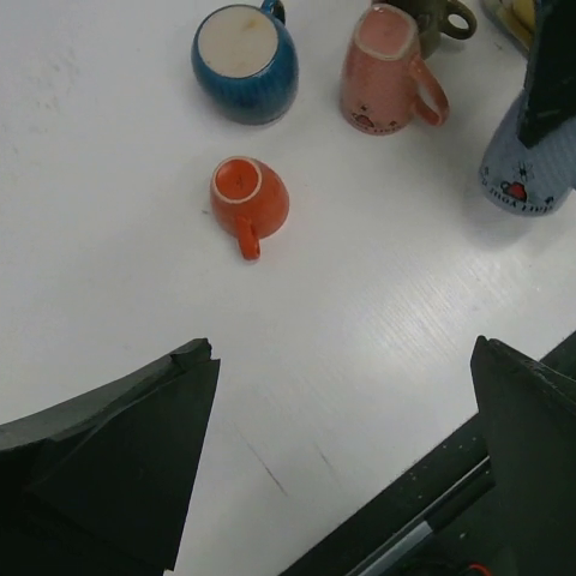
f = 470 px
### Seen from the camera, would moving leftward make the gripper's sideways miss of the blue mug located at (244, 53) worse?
no

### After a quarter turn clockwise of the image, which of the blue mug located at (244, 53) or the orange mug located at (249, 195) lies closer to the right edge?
the blue mug

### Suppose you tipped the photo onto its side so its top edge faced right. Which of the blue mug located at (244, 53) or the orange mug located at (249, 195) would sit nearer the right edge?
the blue mug

